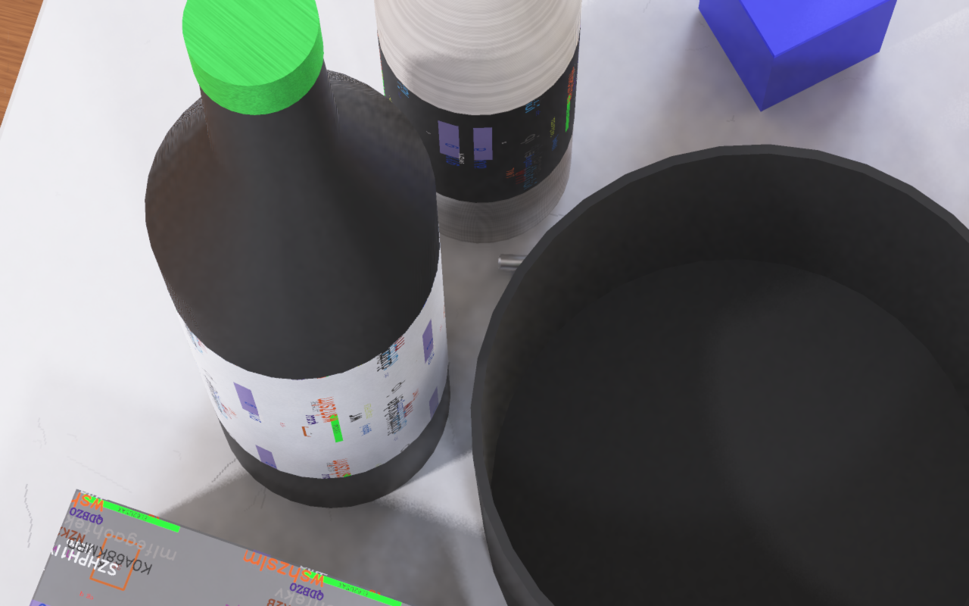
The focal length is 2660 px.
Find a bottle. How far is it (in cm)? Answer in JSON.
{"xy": [302, 258], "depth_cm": 65.7}
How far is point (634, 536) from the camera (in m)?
0.849
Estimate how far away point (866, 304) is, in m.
0.872
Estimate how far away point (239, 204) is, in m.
0.644
